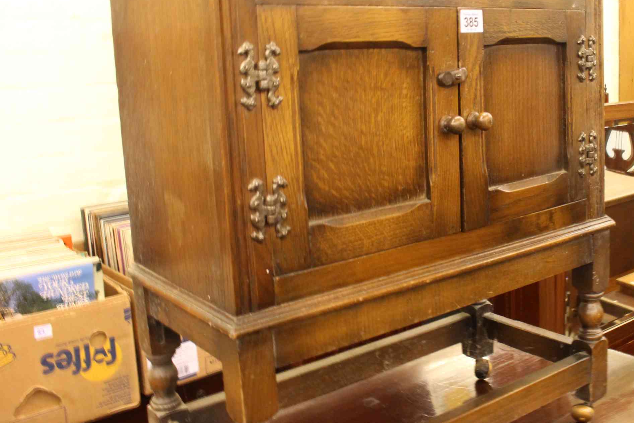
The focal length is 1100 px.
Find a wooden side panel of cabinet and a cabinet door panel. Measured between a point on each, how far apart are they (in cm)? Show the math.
Wooden side panel of cabinet: at (176, 103), depth ≈ 147.1 cm
Cabinet door panel: at (361, 129), depth ≈ 151.5 cm
Difference across the image ≈ 24.7 cm
Depth difference = 151.5 − 147.1 = 4.4 cm
Distance = √(difference across the image² + depth difference²) = √(24.7² + 4.4²) = 25.1 cm
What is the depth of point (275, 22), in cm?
139.8
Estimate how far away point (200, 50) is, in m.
1.394
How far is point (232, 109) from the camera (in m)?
1.372
